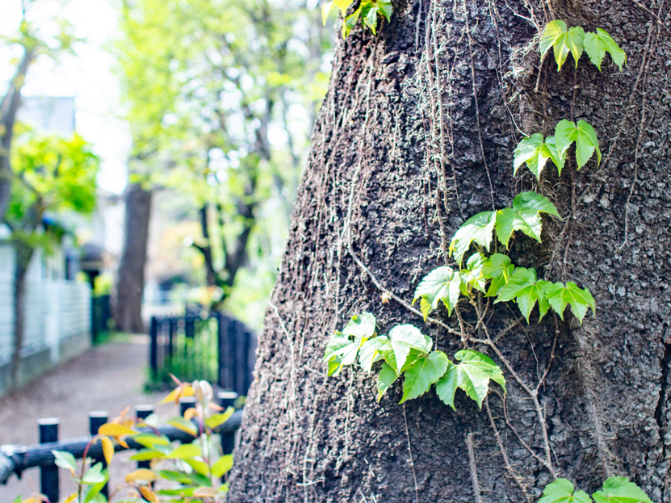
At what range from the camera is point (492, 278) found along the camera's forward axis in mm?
1412

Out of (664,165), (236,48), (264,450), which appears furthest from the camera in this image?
(236,48)

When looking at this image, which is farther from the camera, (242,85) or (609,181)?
(242,85)

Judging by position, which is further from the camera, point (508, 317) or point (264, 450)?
point (264, 450)

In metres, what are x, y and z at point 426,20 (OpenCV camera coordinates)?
(0.24, -0.61, 1.53)

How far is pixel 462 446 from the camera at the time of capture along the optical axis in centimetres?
146

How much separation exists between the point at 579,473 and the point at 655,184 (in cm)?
76

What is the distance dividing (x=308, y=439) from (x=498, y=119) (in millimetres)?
998

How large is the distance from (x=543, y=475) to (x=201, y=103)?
35.6ft

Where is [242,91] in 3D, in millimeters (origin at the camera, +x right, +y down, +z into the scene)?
(-1698, -2925, 10574)

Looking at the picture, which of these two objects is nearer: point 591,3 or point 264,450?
point 591,3

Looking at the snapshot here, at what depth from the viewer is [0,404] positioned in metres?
8.13

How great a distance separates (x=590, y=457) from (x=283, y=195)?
8.57 meters

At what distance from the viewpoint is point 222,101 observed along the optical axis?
36.8ft

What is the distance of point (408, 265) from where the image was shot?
149 cm

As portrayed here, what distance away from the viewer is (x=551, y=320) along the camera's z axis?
1.45 metres

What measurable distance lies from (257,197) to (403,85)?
1273cm

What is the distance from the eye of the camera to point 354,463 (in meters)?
1.51

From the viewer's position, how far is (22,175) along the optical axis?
9.27 m

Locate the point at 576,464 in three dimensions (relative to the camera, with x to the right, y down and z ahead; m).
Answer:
(0.61, 0.54, 1.45)

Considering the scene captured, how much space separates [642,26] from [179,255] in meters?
44.7

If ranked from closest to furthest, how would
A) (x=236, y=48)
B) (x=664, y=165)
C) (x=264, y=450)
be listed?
1. (x=664, y=165)
2. (x=264, y=450)
3. (x=236, y=48)

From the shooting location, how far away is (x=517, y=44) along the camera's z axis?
1.47 meters
